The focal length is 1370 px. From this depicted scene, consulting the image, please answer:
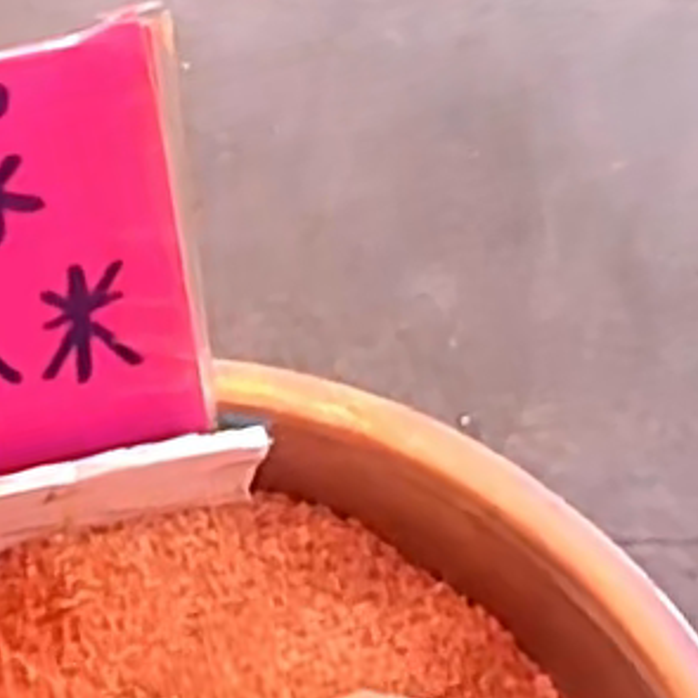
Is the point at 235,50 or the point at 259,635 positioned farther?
the point at 235,50

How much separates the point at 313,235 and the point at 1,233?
0.664m

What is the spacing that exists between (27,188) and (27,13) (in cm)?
78.6

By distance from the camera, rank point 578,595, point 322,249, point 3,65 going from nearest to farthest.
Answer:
point 3,65 → point 578,595 → point 322,249

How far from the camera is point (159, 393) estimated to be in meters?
0.456

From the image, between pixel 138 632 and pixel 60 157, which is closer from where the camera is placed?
pixel 60 157

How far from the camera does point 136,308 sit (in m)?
0.428

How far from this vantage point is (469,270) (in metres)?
1.029

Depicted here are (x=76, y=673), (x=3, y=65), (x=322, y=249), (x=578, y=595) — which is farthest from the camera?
(x=322, y=249)

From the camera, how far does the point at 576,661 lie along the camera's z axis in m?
0.496

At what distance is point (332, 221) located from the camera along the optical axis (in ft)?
3.434

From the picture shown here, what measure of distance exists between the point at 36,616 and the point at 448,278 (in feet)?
2.006

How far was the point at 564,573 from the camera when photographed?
483 mm

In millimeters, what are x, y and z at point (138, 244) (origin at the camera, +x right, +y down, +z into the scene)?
(-63, -31, 406)

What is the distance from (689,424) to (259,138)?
39.2cm

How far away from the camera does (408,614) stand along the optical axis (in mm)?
505

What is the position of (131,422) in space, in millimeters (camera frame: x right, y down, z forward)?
(-73, 25, 455)

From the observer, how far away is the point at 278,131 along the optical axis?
1090 mm

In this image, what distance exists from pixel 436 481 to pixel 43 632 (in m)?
0.147

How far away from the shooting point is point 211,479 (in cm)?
48.0

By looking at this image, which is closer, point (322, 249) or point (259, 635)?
point (259, 635)

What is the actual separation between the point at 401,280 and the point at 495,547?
542 millimetres

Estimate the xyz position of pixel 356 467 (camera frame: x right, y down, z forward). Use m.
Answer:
(0.002, 0.043, 0.505)
